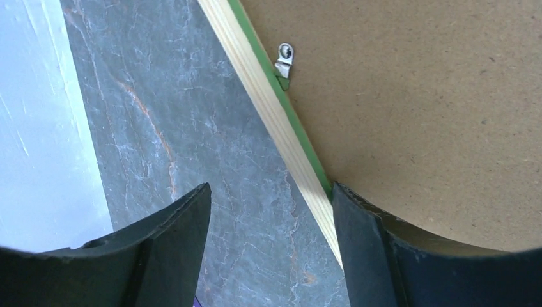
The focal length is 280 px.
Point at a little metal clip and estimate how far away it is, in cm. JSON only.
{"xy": [283, 64], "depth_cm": 13.2}
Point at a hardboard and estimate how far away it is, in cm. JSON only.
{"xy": [415, 92], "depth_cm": 11.0}
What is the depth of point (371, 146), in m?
0.13
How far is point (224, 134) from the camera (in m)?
0.19
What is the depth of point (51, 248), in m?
0.35
